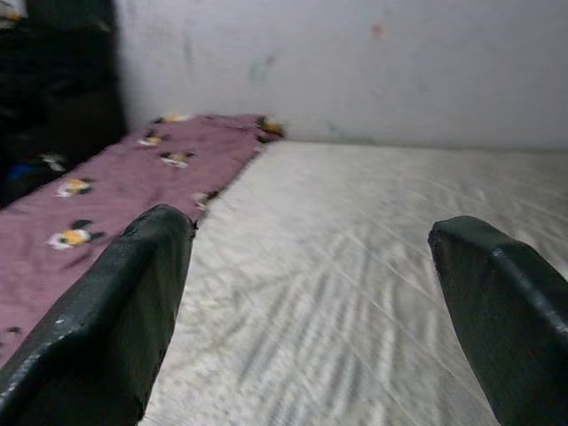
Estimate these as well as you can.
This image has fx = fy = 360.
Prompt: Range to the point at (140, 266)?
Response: about 2.7 inches

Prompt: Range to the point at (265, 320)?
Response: about 25.1 inches

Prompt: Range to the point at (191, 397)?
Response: about 20.5 inches

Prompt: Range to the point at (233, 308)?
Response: about 26.4 inches

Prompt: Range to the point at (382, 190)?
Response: about 40.5 inches

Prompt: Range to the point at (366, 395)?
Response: about 20.0 inches

